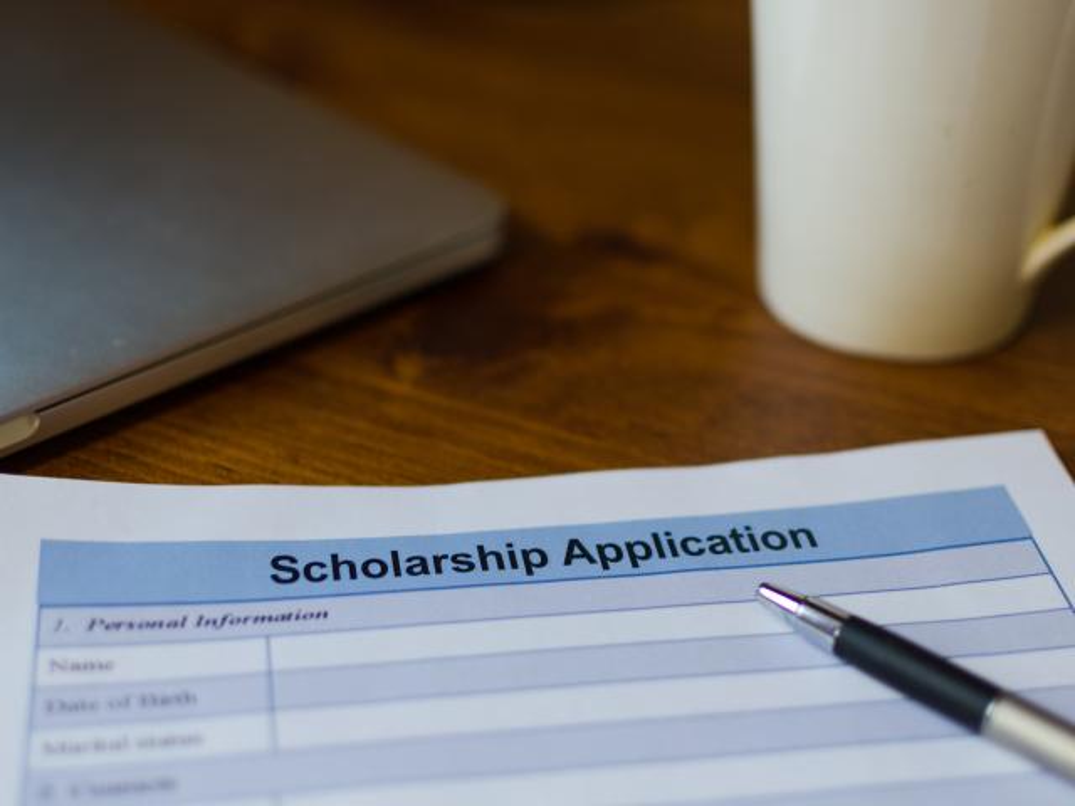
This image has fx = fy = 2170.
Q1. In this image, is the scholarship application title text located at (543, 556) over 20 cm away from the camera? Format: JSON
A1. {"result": true}

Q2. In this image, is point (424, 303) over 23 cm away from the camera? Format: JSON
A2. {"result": true}

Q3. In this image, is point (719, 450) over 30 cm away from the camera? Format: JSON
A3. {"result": true}

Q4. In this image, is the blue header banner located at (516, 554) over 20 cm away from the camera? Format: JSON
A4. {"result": true}

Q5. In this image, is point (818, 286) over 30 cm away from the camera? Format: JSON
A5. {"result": true}

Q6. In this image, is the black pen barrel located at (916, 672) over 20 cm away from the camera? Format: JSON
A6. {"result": true}

